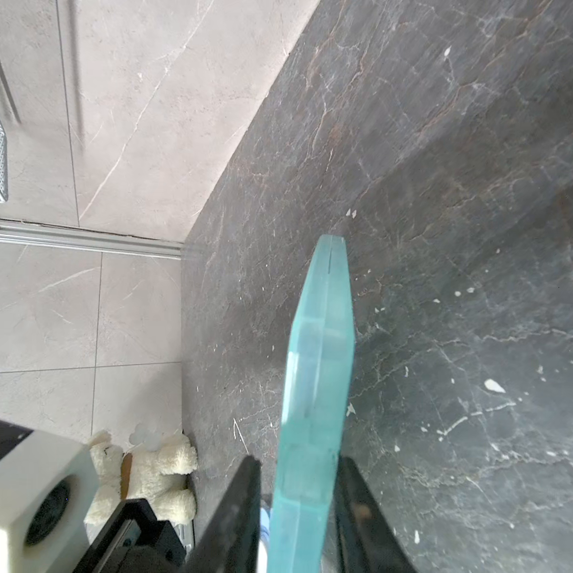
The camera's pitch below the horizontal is 30 degrees.
